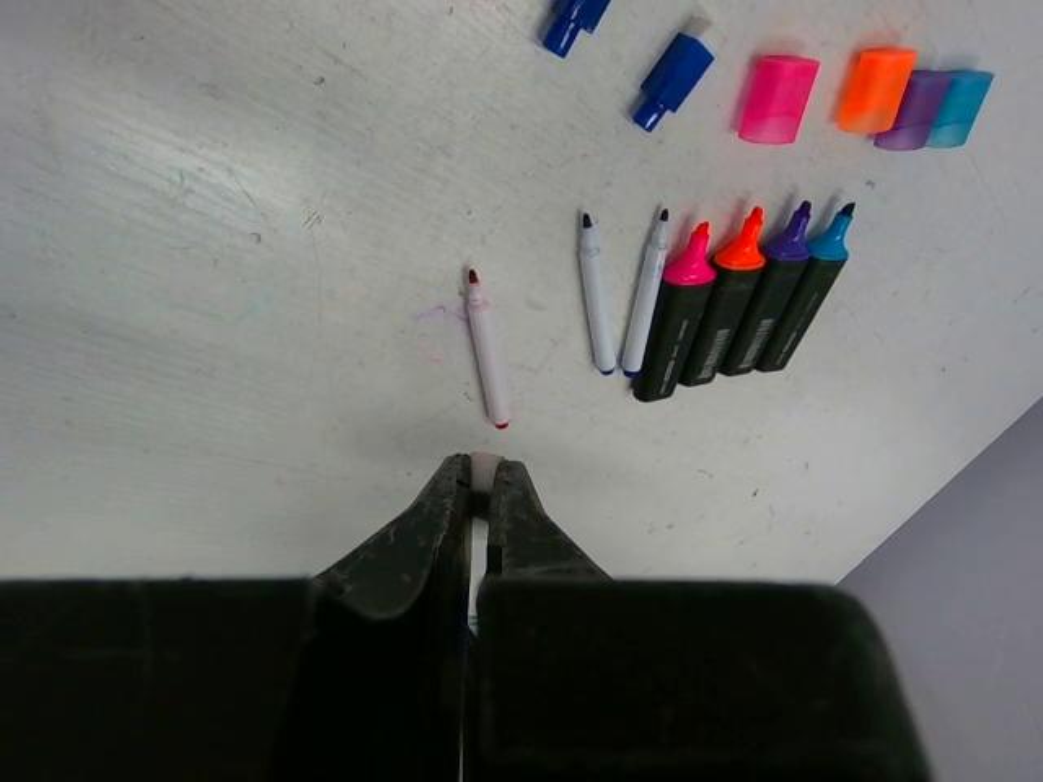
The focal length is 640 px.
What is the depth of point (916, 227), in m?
0.35
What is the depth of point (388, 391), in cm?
28.1
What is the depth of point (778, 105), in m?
0.25
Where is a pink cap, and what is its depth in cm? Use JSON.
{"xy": [784, 77], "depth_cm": 24.5}
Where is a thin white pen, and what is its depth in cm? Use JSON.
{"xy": [654, 264], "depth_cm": 28.6}
